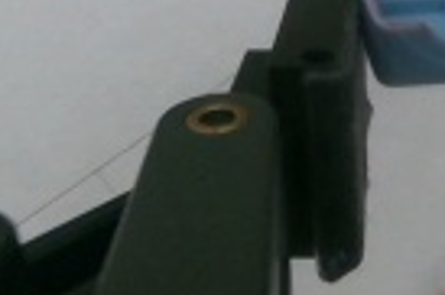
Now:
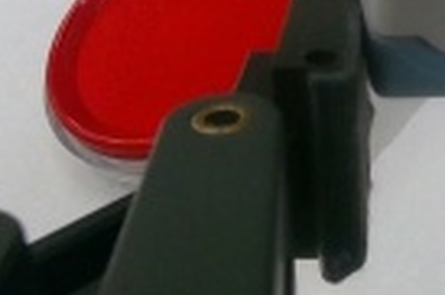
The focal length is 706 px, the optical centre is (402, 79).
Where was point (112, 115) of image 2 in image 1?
out of view
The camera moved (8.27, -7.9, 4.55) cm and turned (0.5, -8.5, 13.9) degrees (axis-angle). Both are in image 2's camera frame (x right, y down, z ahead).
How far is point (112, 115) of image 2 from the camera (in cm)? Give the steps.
Same point in image 1: out of view, so can't triangulate
Depth by eye ~ 16.9 cm
